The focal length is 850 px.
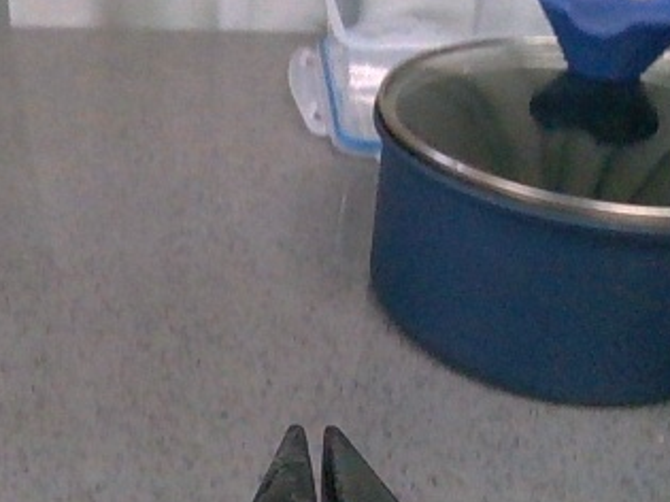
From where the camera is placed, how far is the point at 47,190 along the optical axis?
17.75 inches

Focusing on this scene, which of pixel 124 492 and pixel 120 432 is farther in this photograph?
pixel 120 432

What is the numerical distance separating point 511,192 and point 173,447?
0.474 feet

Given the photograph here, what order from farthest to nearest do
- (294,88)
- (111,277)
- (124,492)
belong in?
(294,88)
(111,277)
(124,492)

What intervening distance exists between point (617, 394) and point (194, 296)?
0.17 metres

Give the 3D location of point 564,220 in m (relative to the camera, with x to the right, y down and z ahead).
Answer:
(0.072, -0.010, 0.280)

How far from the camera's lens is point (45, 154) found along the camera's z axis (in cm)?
49.1

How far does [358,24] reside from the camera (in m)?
0.70

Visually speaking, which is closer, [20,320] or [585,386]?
[585,386]

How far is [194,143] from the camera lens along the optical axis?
0.51 meters

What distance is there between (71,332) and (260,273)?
9.4 cm

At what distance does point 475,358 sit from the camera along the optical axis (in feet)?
1.09

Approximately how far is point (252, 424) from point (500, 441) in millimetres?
89

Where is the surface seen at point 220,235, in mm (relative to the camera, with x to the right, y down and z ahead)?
(-58, -8, 421)

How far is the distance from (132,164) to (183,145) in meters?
0.04

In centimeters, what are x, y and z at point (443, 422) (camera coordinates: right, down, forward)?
(3.9, 6.3, 31.8)

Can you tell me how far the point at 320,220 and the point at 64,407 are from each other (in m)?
0.18

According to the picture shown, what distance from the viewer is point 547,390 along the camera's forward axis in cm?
32.6

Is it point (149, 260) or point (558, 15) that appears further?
point (149, 260)

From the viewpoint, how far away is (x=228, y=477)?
0.933ft

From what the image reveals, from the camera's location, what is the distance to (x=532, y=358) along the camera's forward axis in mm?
319

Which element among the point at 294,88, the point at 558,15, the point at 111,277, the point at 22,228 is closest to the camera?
the point at 558,15

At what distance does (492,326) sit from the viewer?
1.048 ft
